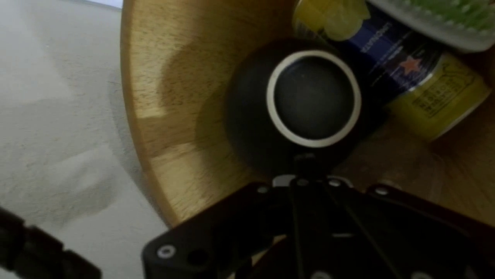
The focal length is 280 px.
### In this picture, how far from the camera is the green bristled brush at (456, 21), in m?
0.171 m

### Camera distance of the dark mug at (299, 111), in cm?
17.1 cm

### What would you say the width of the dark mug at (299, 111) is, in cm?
9.0 cm

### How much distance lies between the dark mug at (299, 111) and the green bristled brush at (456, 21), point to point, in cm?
10.9 cm

